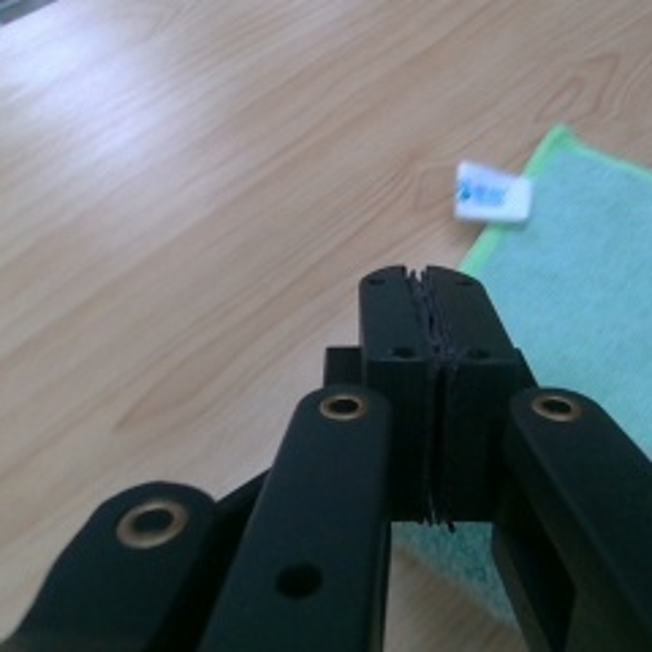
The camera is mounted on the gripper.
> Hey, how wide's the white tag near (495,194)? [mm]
27 mm wide.
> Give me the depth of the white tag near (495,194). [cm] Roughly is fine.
22 cm.
